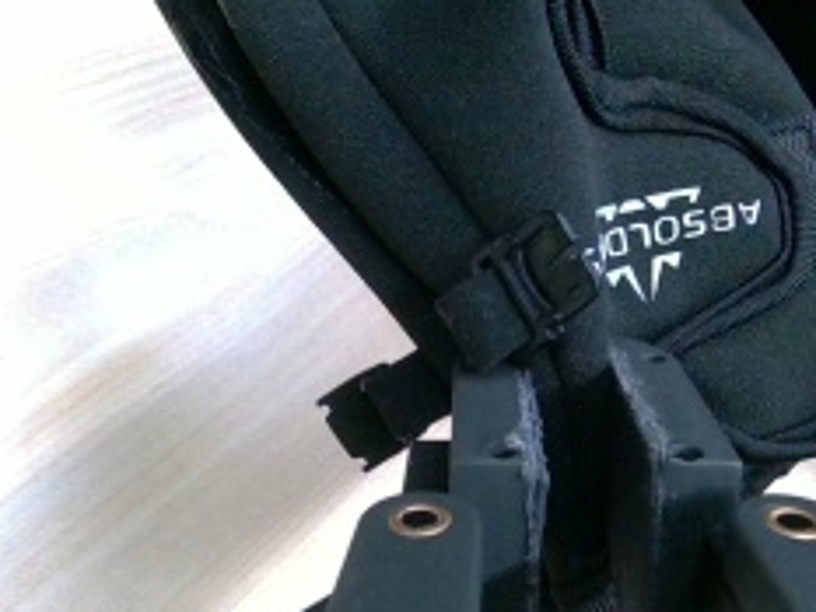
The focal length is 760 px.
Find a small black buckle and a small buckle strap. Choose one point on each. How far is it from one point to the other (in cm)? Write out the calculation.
Small black buckle: pixel (537, 260), depth ≈ 9.7 cm
Small buckle strap: pixel (506, 309), depth ≈ 9.6 cm
Gap in the image plane ≈ 0.7 cm
Depth gap = 9.7 − 9.6 = 0.1 cm
Total distance = √(gap in the image plane² + depth gap²) = √(0.7² + 0.1²) = 0.7 cm
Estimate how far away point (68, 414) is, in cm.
19.5
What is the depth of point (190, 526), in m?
0.197
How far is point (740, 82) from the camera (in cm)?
13.0
